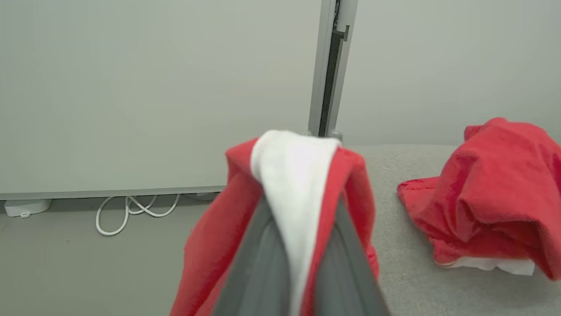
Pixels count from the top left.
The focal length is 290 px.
What distance is the grey metal post at column 336, row 27 from the camera at?
Approximately 24.2 inches.
Of point column 495, row 59 and point column 412, row 244, which has the smaller depth?
Point column 412, row 244, it seems.
Give an estimate of the distance between point column 171, row 116 and the grey metal post at column 336, row 27.
Just about 16.5 inches.
Checking: how far is point column 499, row 164 from my camera right now?
Estimated at 8.0 inches.
